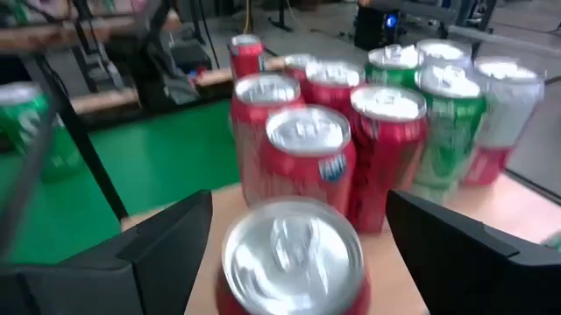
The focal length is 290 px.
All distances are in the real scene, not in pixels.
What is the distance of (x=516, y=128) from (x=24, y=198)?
35.3 cm

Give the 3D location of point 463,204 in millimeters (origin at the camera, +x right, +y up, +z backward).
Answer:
(188, -49, -287)

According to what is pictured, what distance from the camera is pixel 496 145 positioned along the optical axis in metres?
0.262

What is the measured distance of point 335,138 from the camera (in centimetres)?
17.9

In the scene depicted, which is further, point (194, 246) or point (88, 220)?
point (88, 220)

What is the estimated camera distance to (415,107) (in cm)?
20.5

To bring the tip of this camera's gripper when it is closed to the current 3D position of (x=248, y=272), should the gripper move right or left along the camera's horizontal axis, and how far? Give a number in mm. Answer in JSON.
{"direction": "left", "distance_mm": 22}

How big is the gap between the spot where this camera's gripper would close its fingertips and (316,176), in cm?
6.1

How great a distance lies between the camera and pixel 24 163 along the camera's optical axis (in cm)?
15.0

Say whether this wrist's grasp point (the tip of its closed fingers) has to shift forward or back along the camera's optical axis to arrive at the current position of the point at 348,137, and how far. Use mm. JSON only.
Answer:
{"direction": "forward", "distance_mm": 68}

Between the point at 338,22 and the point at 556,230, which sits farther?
the point at 338,22

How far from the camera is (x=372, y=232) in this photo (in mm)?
254

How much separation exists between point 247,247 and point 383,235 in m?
0.182

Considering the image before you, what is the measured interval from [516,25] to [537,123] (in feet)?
7.862

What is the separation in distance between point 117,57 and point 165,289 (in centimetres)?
52.4

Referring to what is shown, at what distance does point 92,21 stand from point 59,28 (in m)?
0.135

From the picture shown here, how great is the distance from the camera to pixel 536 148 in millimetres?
1813

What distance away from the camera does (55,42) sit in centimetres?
122.8

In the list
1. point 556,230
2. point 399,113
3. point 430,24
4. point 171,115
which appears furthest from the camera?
point 430,24

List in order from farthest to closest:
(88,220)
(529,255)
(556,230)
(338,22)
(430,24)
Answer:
1. (338,22)
2. (430,24)
3. (88,220)
4. (556,230)
5. (529,255)

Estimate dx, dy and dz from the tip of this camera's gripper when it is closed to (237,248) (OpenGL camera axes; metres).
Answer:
(-0.027, -0.020, -0.009)

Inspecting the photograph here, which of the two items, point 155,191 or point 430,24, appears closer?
point 155,191

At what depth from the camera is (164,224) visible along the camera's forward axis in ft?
0.245

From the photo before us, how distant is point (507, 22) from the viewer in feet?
12.173

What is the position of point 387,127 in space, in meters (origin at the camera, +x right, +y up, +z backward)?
(0.075, 0.020, -0.195)

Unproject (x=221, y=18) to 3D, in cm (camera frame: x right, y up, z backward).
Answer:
(-91.1, 221.5, -457.3)

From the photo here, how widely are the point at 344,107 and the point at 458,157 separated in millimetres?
108
